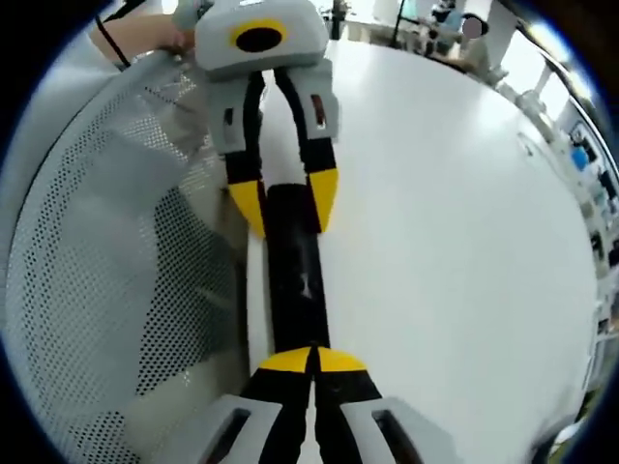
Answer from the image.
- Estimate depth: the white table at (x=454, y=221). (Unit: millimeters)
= 169
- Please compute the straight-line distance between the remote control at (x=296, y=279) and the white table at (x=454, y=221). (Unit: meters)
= 0.165
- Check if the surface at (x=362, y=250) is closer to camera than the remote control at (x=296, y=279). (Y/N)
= N
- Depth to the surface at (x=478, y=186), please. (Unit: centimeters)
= 18.6
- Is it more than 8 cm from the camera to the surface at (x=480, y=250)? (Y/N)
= Y
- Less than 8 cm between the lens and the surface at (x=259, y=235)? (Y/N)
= N
